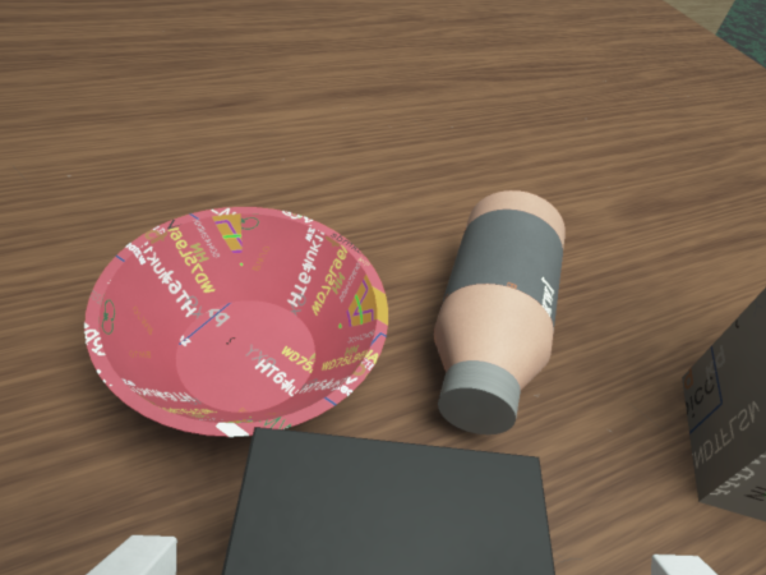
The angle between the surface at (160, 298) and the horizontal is 55 degrees.
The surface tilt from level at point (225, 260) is 55 degrees.
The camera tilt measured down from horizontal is 48 degrees.
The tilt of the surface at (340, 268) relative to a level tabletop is 57 degrees.
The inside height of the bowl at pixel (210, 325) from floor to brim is 33 millimeters.
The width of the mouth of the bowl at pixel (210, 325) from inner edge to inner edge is 101 millimeters.
